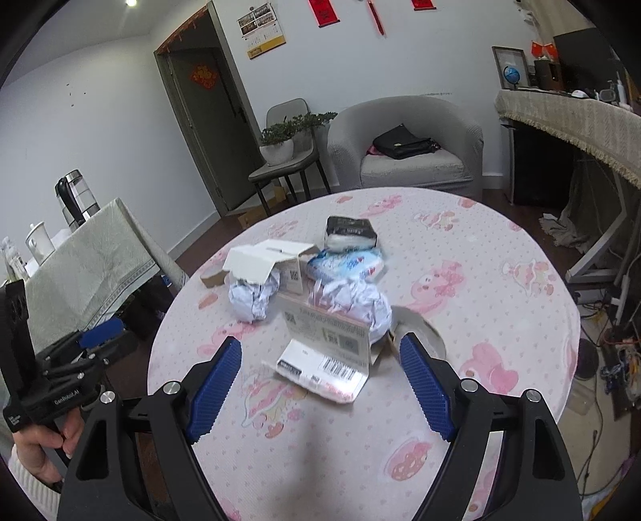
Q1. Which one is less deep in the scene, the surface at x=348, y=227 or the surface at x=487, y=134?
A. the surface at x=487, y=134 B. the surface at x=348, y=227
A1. B

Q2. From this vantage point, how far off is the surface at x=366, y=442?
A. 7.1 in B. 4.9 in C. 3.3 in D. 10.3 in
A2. B

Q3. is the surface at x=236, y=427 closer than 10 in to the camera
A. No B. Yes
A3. B

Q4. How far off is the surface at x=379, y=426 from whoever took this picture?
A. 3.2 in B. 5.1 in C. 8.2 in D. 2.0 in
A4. B

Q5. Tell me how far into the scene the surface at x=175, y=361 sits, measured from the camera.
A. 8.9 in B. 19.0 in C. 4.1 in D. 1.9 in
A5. A

